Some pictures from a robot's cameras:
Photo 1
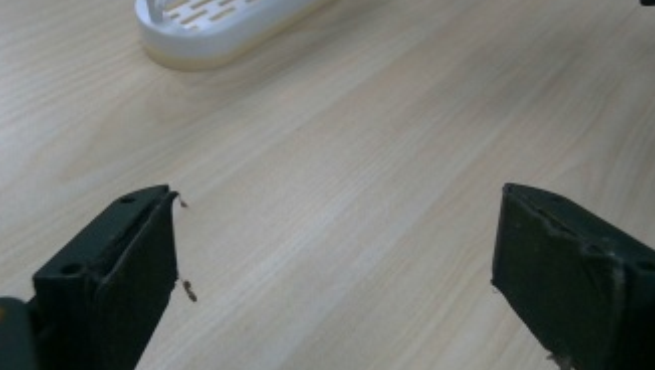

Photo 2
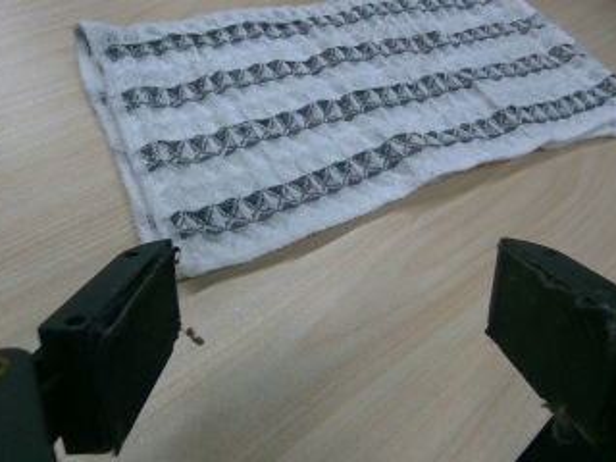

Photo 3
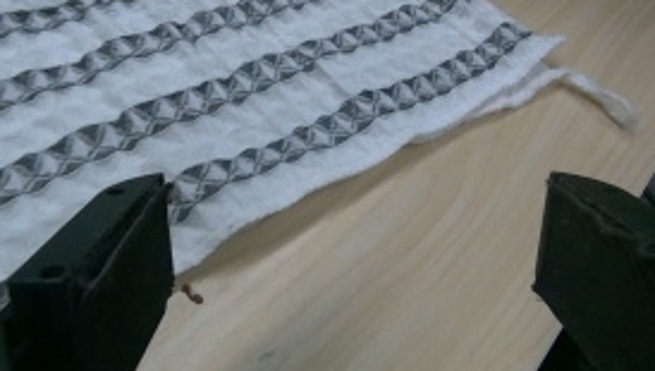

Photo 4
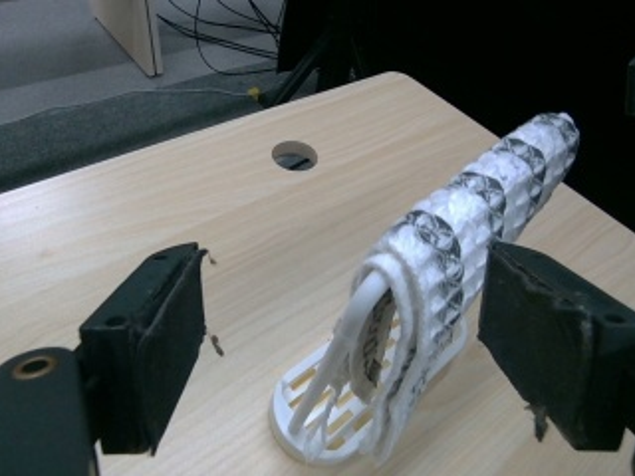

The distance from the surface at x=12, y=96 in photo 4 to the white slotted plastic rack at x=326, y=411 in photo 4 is 65.0 inches.
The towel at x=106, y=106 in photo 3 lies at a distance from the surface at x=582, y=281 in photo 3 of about 6.0 inches.
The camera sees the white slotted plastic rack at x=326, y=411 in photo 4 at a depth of 9.6 inches.
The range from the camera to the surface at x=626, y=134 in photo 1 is 10.5 inches.
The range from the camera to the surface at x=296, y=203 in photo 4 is 16.4 inches.
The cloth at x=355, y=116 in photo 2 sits 7.6 inches from the camera.
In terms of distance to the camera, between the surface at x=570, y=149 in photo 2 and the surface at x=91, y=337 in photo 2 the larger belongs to the surface at x=570, y=149 in photo 2.
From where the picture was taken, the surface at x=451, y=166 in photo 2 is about 7.2 inches away.
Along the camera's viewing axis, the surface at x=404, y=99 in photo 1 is 10.3 inches out.
